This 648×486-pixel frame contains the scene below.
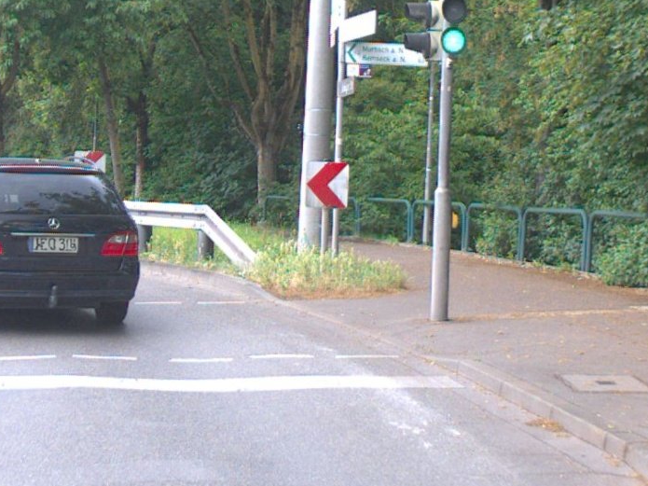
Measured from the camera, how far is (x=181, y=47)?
41.9m

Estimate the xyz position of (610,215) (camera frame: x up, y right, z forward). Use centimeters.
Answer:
(39, 424, 2229)

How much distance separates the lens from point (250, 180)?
4226 centimetres

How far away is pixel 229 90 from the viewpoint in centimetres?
4129

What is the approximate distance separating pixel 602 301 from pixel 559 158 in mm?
7683

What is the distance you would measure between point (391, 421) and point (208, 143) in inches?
1413

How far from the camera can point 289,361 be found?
11.5 m

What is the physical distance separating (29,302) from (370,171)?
66.0ft

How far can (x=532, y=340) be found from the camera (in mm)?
12489

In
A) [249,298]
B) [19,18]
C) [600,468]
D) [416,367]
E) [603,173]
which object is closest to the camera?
[600,468]

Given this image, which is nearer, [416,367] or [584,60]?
[416,367]

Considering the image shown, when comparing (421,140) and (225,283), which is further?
(421,140)

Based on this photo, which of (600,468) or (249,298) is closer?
(600,468)

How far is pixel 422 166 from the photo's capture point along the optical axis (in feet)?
116

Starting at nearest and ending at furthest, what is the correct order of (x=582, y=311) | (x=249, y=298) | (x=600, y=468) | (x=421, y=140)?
(x=600, y=468)
(x=582, y=311)
(x=249, y=298)
(x=421, y=140)

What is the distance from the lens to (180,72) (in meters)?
43.6

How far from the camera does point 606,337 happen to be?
12.6m

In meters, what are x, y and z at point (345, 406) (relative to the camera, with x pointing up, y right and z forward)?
(-0.99, 0.14, 9.67)

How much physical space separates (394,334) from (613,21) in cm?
635

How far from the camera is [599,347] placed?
11974mm

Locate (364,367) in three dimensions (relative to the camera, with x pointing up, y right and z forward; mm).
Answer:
(-889, 300, 11419)

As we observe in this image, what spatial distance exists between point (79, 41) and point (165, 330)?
1632cm

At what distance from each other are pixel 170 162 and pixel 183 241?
924 inches
